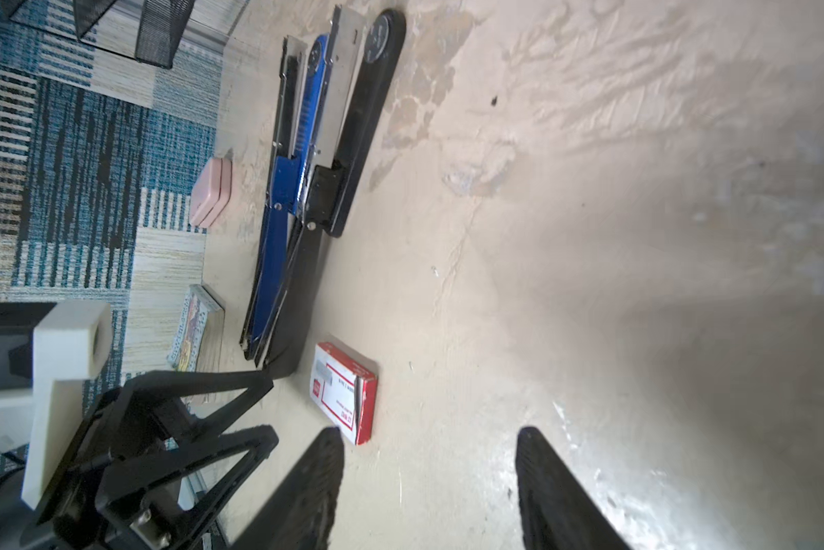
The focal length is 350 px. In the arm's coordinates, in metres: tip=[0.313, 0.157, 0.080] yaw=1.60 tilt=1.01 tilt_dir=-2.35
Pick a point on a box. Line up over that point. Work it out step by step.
Box: pixel (344, 382)
Spot straight below the gripper: (545, 412)
Offset right in the picture ≈ -0.137 m
Offset up in the picture ≈ -0.002 m
Picture right, in the arm's axes = (cos(yaw), sin(yaw)) = (cos(1.60), sin(1.60)) = (-0.029, 1.000)
Picture up, in the arm's axes = (-sin(yaw), cos(yaw)) = (-1.000, -0.029)
Move = offset right × picture right + offset up × picture up = -0.137 × (-0.029, 1.000) + (-0.002) × (-1.000, -0.029) = (0.006, -0.137) m
Target = tip + move = (0.313, 0.157) + (0.006, -0.137) = (0.319, 0.020) m
Length of the move = √(0.006² + (-0.137)²) = 0.137 m
Lined up already (within 0.02 m)? 0.137 ≥ 0.02, so no
